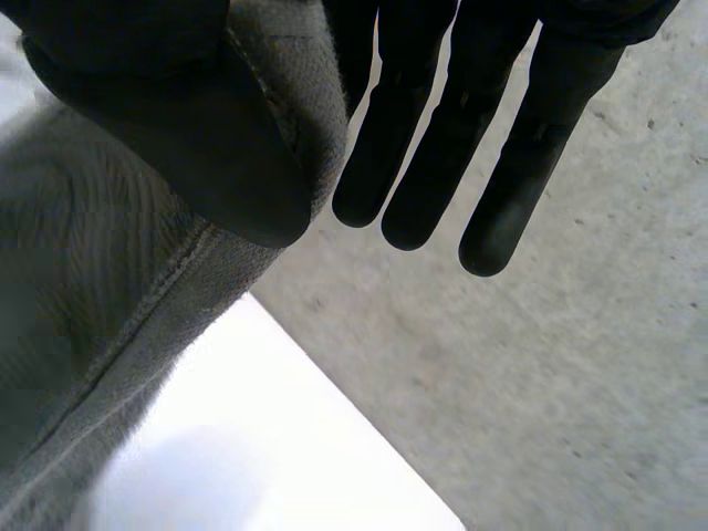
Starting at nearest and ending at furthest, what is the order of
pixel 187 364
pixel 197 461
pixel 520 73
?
pixel 197 461
pixel 187 364
pixel 520 73

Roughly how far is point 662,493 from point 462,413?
0.286m

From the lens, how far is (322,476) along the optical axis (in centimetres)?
53.2

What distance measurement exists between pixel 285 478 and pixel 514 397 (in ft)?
1.190

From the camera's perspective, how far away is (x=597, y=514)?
63.2cm

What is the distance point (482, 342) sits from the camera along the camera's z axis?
2.163 ft

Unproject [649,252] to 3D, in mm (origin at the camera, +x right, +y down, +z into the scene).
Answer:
(407, -13, 587)

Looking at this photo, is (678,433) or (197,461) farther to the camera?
(678,433)

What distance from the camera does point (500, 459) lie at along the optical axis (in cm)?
66.6

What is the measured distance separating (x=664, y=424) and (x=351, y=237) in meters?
0.519

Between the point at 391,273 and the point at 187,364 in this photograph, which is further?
the point at 391,273

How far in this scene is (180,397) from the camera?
18.25 inches

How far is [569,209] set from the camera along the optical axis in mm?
610

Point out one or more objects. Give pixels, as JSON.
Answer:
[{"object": "towel", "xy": [134, 333]}]

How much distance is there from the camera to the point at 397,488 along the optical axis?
631 millimetres

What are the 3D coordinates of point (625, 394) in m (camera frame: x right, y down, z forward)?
(0.388, 0.187, 0.609)

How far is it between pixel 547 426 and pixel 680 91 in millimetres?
493

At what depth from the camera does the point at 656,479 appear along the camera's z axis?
60.7cm
